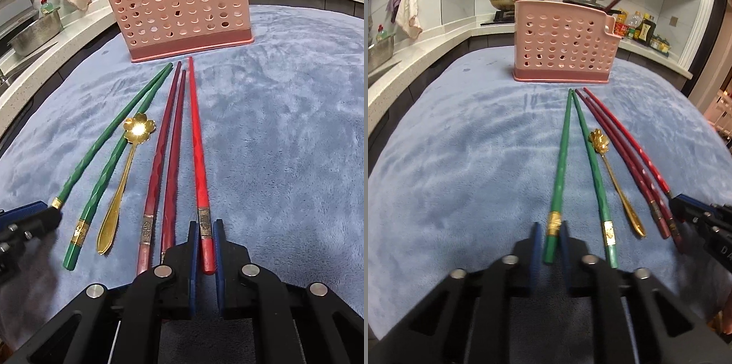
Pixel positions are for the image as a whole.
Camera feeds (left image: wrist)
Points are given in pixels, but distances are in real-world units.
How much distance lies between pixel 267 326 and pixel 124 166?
0.15 meters

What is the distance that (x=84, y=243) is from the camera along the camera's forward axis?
0.15m

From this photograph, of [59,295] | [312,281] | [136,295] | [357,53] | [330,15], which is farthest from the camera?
[330,15]

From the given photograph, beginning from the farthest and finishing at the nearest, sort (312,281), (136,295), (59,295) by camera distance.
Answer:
(59,295) > (312,281) > (136,295)

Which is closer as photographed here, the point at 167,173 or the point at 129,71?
the point at 167,173

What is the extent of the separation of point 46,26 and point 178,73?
80.3 centimetres

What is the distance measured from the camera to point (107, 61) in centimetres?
33.9

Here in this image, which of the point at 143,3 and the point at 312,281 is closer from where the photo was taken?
the point at 312,281

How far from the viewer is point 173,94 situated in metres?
0.21

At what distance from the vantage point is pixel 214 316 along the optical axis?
9.8 centimetres

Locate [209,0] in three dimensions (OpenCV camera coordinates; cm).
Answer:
(2.7, -22.6, 20.4)

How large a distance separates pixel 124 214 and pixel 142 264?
0.134 ft

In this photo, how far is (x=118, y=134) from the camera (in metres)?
0.20

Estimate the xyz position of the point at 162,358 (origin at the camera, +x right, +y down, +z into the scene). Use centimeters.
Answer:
(-1.4, 9.6, 9.1)

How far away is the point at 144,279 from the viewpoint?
0.07 metres

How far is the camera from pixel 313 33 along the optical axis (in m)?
0.23

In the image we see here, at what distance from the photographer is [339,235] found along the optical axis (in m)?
0.10

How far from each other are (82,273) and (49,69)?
0.47 m

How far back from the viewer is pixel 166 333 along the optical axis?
99 millimetres

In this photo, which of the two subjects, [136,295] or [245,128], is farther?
[245,128]

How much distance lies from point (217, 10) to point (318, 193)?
250 millimetres

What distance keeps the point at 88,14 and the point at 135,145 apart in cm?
97.1

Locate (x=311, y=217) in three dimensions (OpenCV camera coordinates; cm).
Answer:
(7.4, 2.1, 11.0)
